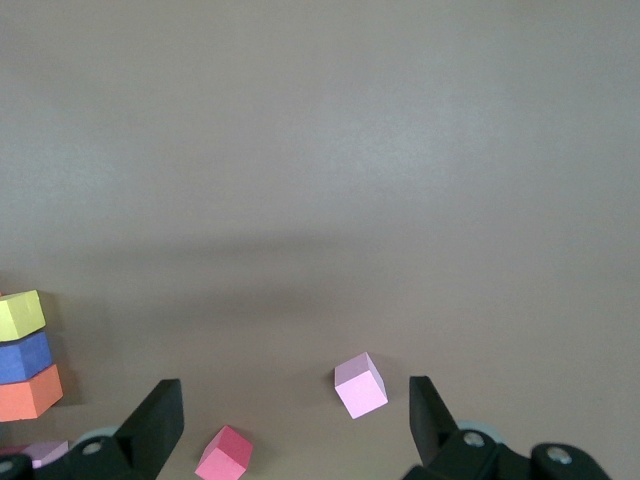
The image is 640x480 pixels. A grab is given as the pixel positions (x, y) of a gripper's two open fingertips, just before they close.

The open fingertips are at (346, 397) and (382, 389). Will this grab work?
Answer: No

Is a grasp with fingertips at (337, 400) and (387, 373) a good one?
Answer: Yes

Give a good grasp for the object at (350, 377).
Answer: [[337, 398], [383, 369]]

